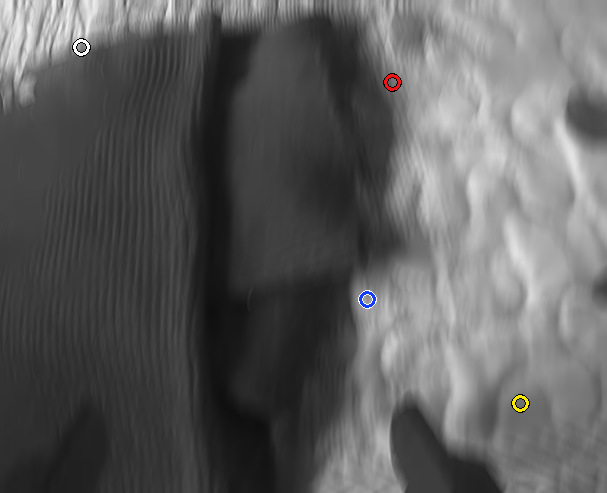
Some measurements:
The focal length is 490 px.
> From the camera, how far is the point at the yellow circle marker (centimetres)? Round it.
About 13 centimetres.
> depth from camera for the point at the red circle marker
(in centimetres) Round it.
About 17 centimetres.
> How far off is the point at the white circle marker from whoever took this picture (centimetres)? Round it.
About 23 centimetres.
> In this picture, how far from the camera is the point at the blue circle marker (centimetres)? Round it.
About 15 centimetres.
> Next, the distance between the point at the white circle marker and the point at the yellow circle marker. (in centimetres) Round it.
About 26 centimetres.
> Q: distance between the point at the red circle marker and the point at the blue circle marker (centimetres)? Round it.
About 8 centimetres.
